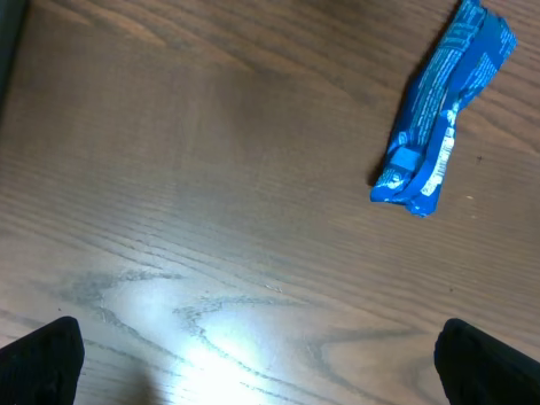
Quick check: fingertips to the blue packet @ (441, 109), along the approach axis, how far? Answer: 9.1 in along the approach axis.
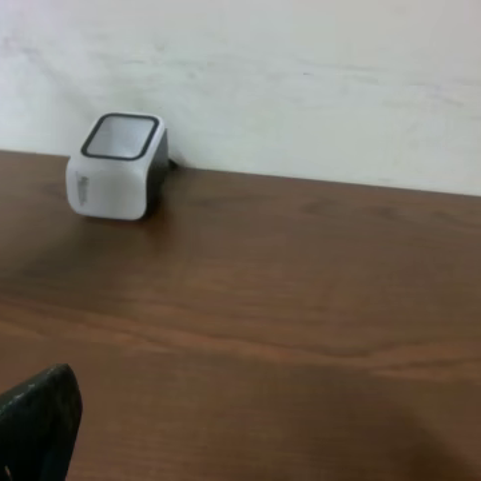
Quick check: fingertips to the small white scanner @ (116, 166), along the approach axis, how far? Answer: 14.6 in along the approach axis.
